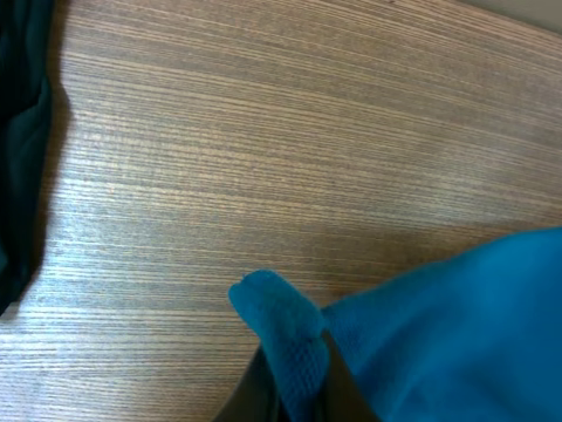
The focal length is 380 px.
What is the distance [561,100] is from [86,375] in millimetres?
378

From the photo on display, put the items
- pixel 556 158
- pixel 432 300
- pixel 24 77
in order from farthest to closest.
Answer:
pixel 556 158, pixel 432 300, pixel 24 77

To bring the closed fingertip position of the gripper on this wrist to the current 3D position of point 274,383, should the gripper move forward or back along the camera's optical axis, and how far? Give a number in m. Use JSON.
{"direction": "back", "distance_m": 0.028}

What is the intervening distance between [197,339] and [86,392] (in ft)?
0.199

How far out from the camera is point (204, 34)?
0.239 meters

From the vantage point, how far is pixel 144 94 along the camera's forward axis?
0.227m

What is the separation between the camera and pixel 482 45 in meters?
0.279

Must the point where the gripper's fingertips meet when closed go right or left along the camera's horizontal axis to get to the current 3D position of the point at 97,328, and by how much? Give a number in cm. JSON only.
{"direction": "left", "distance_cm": 10.2}

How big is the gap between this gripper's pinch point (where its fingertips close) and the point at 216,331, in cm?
13.4

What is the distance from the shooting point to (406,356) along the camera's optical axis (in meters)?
0.216

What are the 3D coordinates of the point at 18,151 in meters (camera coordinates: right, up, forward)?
(-0.128, 0.029, 0.192)

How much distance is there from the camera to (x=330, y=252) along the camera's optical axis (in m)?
0.237

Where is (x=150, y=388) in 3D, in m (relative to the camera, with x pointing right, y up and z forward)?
(-0.070, -0.096, 0.208)

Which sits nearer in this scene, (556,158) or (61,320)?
(61,320)

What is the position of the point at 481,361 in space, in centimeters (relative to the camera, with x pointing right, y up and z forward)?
(13.0, -9.7, 23.6)

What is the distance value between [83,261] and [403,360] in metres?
0.187

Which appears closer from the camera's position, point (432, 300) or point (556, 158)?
point (432, 300)

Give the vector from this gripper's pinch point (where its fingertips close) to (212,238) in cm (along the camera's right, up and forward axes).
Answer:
(-4.4, 1.8, 12.9)

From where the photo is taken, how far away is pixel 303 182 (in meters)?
0.239

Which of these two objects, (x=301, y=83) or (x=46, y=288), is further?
(x=301, y=83)

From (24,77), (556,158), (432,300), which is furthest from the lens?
(556,158)

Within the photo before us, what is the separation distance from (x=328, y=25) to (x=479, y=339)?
0.753 ft

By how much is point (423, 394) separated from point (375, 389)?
0.121 ft

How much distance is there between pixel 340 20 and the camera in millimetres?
258

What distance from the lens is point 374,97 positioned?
0.256m

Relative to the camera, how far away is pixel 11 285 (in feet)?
0.628

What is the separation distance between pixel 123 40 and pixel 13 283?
14.6 centimetres
